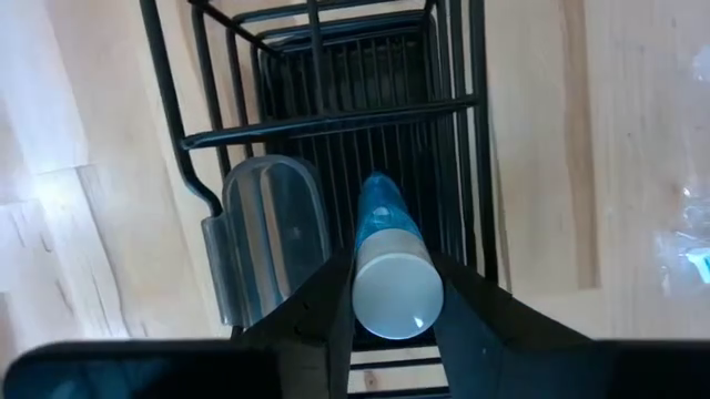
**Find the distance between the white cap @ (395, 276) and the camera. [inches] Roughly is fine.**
3

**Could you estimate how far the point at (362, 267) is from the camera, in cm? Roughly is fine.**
9

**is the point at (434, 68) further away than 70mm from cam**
yep

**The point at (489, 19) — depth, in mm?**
184

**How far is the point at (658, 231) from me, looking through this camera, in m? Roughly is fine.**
0.18

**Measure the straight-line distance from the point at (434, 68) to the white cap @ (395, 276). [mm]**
131

